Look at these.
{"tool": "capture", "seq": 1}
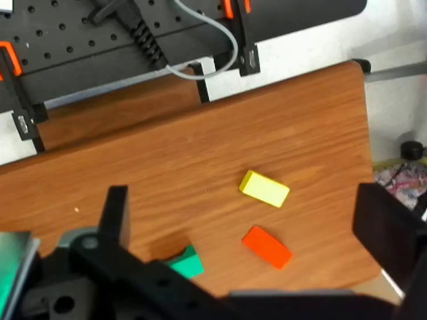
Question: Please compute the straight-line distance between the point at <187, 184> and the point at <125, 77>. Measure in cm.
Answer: 15.7 cm.

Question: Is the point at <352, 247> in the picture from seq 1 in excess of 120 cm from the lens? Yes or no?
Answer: No.

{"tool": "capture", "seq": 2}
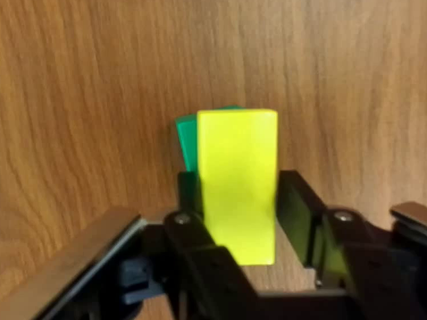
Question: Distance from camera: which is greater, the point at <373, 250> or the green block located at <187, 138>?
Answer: The green block located at <187, 138>.

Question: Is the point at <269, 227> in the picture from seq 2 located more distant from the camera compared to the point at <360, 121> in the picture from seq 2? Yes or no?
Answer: No.

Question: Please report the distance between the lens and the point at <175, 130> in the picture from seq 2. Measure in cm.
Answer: 20.5 cm.

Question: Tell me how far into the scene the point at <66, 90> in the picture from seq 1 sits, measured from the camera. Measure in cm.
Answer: 48.6 cm.

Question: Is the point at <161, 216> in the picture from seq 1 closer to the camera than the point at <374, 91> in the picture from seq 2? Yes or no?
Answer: No.

